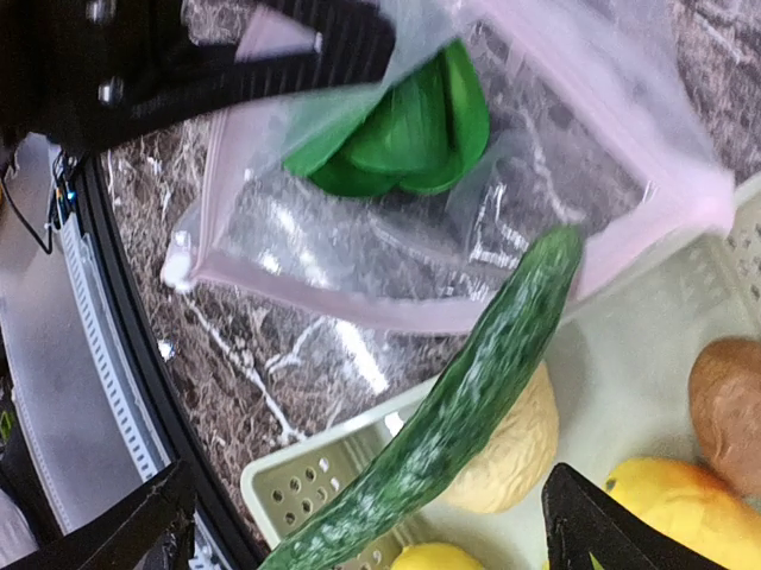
To bring the basket located at column 622, row 355 to the horizontal middle of the image, push it to the left.
Which way the basket located at column 622, row 355 moves to reach the lemon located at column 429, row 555, left or right in the image: left.
In image terms, the vertical direction the lemon must move to reach the basket located at column 622, row 355 is up.
The photo shows the basket located at column 622, row 355, relative to the long green vegetable, on the right.
